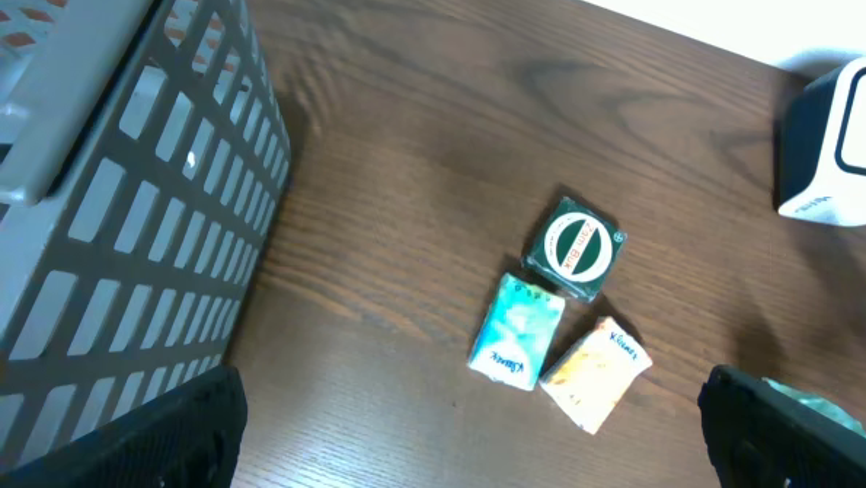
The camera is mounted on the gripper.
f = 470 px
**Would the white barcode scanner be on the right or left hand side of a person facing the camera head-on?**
Left.

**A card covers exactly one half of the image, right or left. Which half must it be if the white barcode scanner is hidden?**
Right.

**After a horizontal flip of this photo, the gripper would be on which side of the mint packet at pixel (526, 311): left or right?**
Right.

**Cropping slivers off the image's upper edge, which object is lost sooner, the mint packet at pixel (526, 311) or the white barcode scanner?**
The white barcode scanner.

